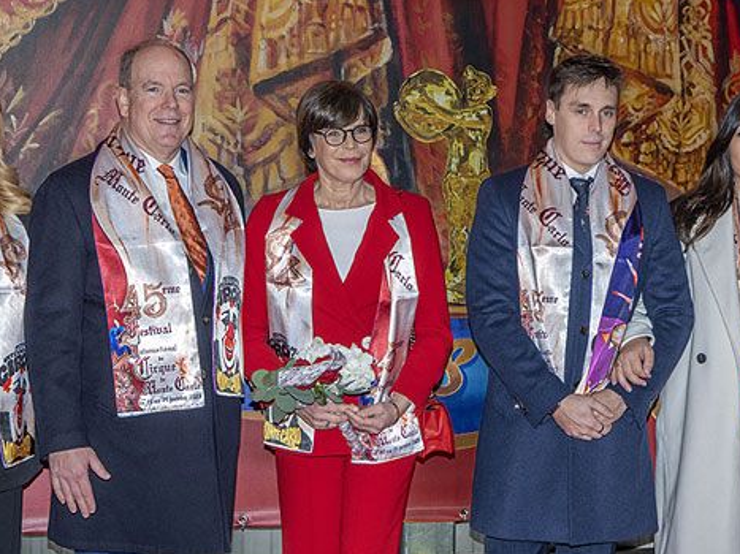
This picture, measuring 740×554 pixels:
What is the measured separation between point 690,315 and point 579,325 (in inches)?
12.6

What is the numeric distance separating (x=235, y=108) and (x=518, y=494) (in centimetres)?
182

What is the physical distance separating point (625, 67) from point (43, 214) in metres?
2.42

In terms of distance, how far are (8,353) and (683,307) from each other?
1.78m

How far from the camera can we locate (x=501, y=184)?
3619 mm

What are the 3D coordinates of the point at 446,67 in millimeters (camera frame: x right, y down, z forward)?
(270, -745, 4710)

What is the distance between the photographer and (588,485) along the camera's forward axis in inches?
137

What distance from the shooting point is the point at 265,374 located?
3.32 meters

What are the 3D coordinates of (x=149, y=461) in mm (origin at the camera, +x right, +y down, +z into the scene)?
(-550, 461, 3312)

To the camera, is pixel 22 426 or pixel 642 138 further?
pixel 642 138

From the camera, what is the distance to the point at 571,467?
3.50 meters

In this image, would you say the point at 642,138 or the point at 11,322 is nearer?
the point at 11,322

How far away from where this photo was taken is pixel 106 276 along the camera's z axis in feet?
10.9

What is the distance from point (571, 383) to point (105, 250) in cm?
126

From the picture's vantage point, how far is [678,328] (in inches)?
140

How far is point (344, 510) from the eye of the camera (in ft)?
11.3

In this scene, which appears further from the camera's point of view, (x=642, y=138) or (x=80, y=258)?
(x=642, y=138)

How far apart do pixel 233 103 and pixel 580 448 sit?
6.06ft

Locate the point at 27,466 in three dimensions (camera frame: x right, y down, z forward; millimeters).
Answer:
(-862, 477, 3340)

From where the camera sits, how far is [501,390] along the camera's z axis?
141 inches

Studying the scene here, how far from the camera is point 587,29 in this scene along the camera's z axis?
4815 millimetres
